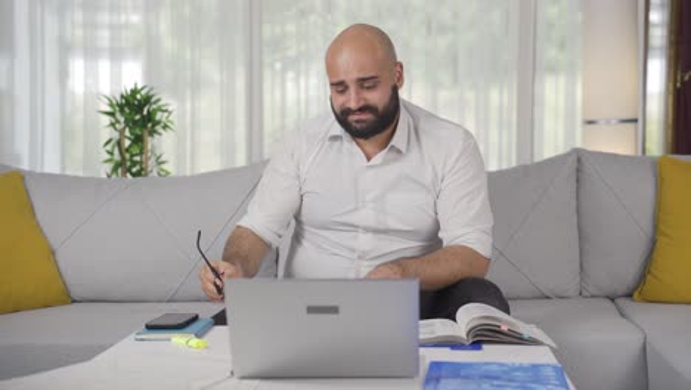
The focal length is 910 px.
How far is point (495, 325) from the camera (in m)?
1.561
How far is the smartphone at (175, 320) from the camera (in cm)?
170.6
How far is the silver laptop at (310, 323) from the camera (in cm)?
131.2
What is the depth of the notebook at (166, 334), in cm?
166.7
